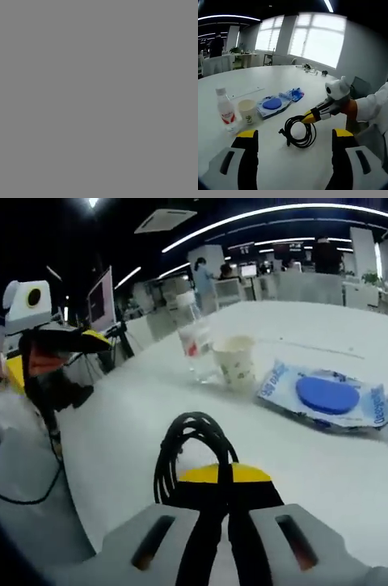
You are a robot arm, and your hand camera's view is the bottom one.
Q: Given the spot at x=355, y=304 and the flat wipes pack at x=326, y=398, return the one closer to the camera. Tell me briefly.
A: The flat wipes pack at x=326, y=398 is nearer the lens.
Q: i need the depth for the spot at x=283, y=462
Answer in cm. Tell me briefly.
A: Roughly 16.6 centimeters.
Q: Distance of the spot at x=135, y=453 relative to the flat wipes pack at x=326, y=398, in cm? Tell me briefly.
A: Straight line: 30.6 centimeters.
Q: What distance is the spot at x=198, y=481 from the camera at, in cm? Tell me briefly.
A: About 8.1 centimeters from the camera.
